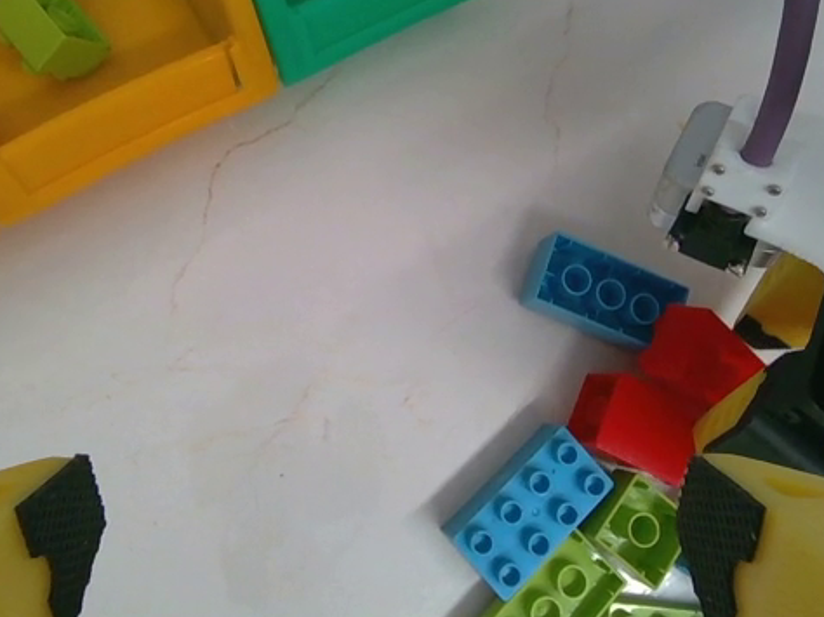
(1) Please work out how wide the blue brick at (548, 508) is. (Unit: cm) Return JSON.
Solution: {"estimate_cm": 3.4}
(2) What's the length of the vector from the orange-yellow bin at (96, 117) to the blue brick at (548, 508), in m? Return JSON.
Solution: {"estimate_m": 0.228}
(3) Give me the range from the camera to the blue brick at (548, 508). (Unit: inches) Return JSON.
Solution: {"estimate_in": 10.5}
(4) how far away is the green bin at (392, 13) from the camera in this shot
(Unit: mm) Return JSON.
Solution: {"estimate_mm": 286}
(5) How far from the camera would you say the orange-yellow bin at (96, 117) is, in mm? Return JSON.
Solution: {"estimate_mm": 250}
